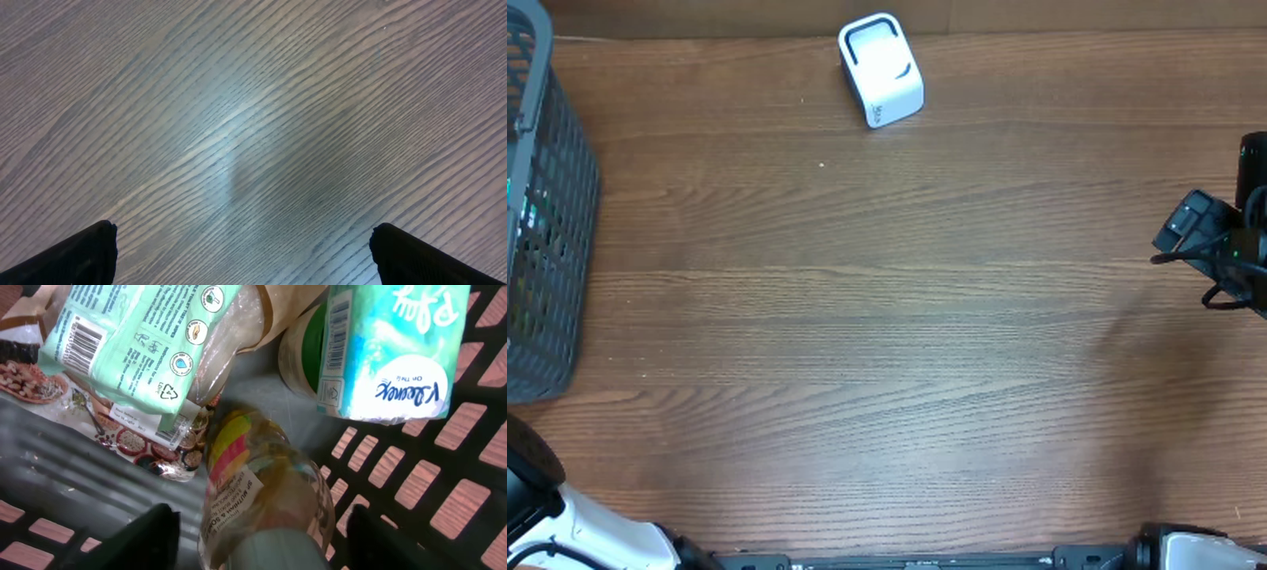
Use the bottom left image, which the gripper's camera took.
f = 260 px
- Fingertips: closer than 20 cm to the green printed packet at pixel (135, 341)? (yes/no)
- Yes
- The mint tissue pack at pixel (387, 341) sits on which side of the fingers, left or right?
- Right
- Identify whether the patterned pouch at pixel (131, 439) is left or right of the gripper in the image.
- Left
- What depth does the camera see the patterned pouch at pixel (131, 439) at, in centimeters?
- Approx. 20.5 cm
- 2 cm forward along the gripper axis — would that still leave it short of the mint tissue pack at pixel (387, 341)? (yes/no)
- Yes
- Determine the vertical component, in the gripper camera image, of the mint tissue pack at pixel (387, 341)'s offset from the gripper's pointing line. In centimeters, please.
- Up by 5.8 cm
